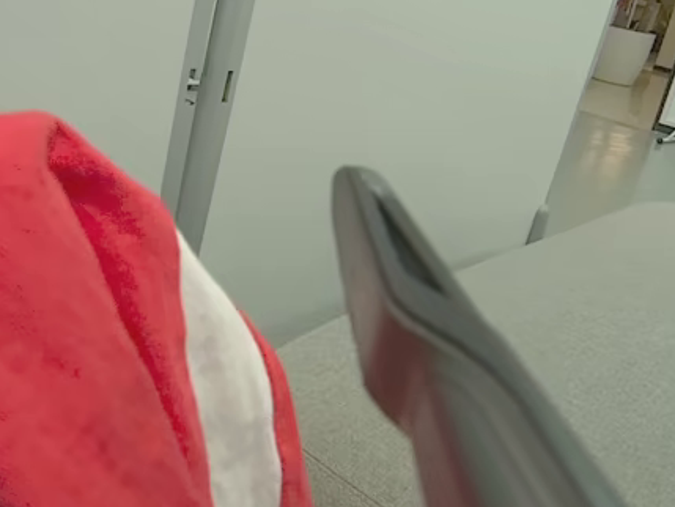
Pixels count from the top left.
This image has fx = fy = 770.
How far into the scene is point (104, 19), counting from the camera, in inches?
24.8 in
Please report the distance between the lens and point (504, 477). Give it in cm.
7.2 cm
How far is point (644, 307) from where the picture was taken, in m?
0.811 m
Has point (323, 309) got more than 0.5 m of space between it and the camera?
yes
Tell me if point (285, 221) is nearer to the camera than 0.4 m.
no
